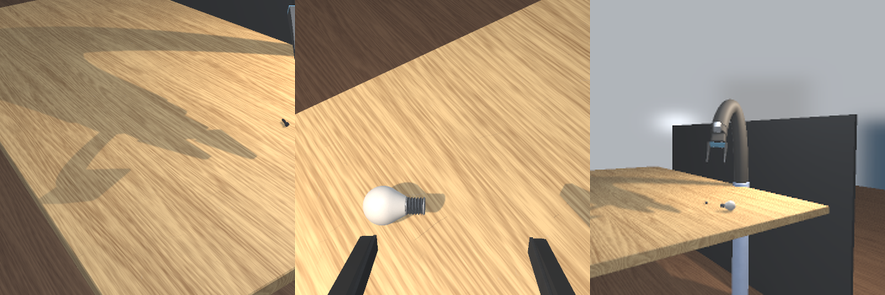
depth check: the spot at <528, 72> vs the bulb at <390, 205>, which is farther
The spot at <528, 72>, by depth.
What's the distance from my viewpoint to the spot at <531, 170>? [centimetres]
Roughly 33.6cm.
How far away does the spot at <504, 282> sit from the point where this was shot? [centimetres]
It's 27.3cm away.
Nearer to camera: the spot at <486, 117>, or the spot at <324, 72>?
The spot at <486, 117> is closest.
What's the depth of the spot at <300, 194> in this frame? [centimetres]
32.1cm.
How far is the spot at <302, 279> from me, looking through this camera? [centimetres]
Maybe 27.6cm.
